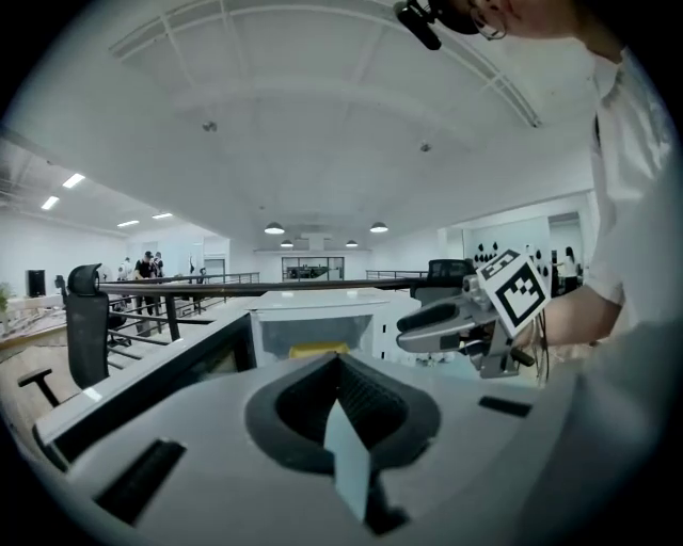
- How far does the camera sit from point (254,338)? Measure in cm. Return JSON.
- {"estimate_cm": 33.8}
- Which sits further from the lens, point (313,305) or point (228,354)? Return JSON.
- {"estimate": "point (313,305)"}
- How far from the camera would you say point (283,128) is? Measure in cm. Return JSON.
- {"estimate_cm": 210.4}
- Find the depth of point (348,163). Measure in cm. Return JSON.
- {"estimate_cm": 315.2}
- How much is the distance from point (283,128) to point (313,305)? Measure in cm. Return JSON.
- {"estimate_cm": 319.6}
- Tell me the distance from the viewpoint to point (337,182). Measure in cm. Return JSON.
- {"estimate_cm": 383.0}
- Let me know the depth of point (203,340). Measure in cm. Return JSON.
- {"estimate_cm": 17.6}
